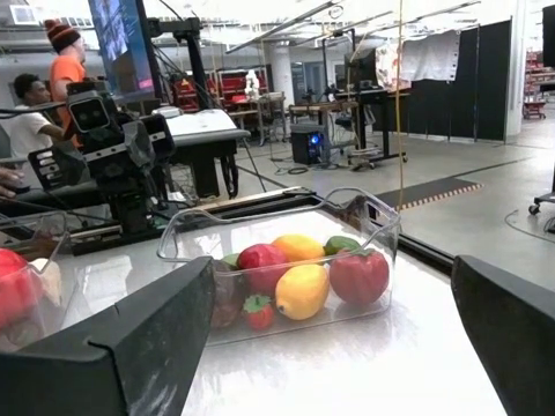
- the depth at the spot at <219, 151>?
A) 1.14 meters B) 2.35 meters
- A
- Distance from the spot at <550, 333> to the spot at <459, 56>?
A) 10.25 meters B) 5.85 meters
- B
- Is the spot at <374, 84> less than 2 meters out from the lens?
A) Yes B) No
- B
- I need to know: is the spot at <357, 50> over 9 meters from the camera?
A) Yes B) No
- B
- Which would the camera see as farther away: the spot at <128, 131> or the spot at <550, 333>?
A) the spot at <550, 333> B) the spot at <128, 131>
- B
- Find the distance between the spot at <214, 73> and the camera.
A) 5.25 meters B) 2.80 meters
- A
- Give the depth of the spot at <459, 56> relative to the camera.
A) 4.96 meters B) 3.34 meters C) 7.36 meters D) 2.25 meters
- A
